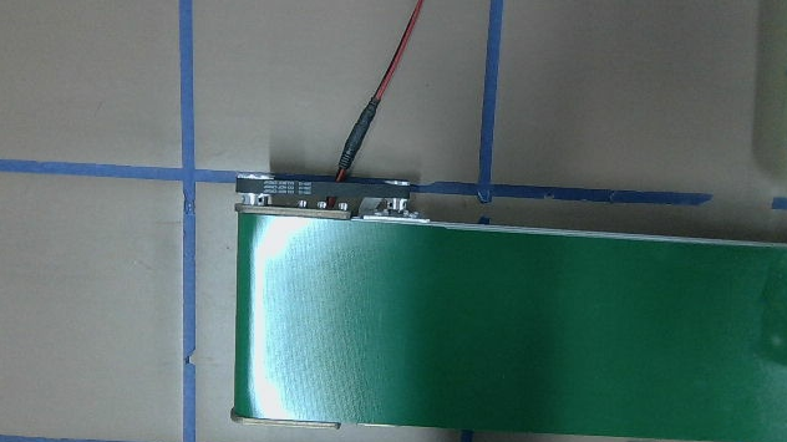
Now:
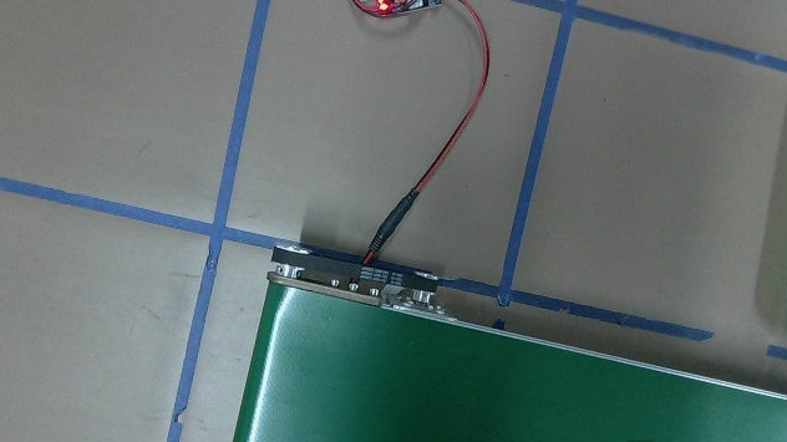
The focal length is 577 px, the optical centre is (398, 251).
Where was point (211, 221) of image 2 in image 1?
[180, 165]
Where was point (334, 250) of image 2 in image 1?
[304, 174]
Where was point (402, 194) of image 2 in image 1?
[363, 105]
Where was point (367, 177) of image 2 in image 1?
[325, 94]
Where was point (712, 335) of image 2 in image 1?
[711, 197]
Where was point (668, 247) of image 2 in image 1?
[650, 112]
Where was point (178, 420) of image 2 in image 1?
[190, 361]
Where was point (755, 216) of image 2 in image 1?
[742, 62]
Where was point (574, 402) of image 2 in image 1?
[563, 284]
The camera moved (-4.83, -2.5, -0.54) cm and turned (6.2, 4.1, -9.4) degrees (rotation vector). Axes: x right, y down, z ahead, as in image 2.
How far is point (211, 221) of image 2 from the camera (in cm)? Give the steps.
Match in image 1: (180, 165)
Lens distortion: small
With the camera's turn undone = (180, 165) rotated by (-6.2, -4.1, 9.4) degrees = (147, 188)
Disparity in x = 147 − 211 = -64 px
Pixels from centre = 147 − 398 = -251 px
Depth = (focal length × move right − pixels from centre × move ahead) / disparity = (577 × (-4.83) − (-251) × (-0.54)) / (-64) = (-2786.91 − 135.54) / (-64) = -2922.45 / (-64) = 45.7 cm
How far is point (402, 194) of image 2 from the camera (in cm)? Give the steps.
Match in image 1: (363, 105)
Lens distortion: small
With the camera's turn undone = (363, 105) rotated by (-6.2, -4.1, 9.4) degrees = (342, 162)
Disparity in x = 342 − 402 = -60 px
Pixels from centre = 342 − 398 = -56 px
Depth = (focal length × move right − pixels from centre × move ahead) / disparity = (577 × (-4.83) − (-56) × (-0.54)) / (-60) = (-2786.91 − 30.24) / (-60) = -2817.15 / (-60) = 47.0 cm
